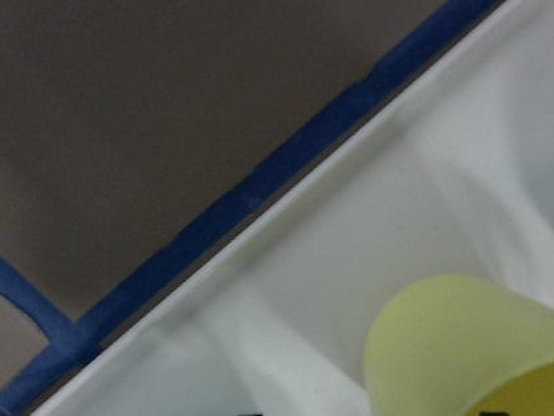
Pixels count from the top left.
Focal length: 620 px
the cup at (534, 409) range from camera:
18.9 centimetres
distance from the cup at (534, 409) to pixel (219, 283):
10.7 centimetres
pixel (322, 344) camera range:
20.4 centimetres
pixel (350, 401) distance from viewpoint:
20.9 centimetres
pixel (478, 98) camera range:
19.1 centimetres
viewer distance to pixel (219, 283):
19.6 centimetres
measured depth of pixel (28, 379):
20.0 centimetres
